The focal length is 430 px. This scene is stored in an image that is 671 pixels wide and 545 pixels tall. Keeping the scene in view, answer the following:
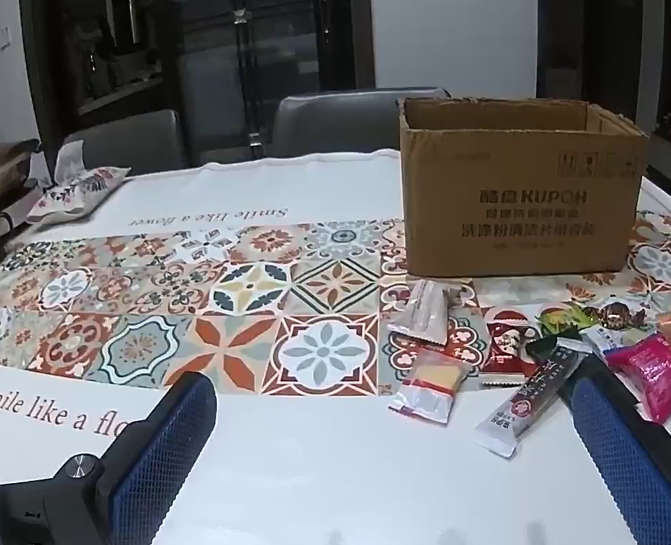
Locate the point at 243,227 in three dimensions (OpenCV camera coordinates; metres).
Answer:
(-0.123, -0.058, 0.569)

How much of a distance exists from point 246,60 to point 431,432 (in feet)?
5.240

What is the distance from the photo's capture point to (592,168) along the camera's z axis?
323mm

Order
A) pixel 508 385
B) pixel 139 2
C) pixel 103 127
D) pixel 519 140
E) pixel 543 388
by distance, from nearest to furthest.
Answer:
pixel 543 388
pixel 508 385
pixel 519 140
pixel 103 127
pixel 139 2

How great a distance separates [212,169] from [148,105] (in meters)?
2.131

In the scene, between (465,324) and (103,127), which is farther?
(103,127)

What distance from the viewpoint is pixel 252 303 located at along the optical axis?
41.9 centimetres

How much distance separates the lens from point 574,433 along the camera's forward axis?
0.798 ft

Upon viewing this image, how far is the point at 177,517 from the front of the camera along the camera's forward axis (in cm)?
23.3

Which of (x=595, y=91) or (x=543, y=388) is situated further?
(x=595, y=91)

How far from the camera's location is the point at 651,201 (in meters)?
0.509

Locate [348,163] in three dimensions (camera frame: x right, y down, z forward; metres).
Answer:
(0.020, -0.190, 0.742)

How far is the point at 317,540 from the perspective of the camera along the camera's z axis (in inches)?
8.49

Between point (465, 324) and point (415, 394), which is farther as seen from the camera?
point (465, 324)

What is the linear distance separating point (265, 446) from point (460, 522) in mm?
136

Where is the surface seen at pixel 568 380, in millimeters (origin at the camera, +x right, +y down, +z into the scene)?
(164, 80, 270)

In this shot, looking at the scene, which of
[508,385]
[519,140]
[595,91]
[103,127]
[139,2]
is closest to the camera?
[508,385]

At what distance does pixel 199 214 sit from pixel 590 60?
345.4 cm

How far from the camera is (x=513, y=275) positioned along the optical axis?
1.322 feet

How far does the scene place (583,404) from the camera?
0.094 m

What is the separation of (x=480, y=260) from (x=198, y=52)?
1.559 metres

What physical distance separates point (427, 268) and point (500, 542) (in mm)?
265

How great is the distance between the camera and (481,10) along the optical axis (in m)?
1.219
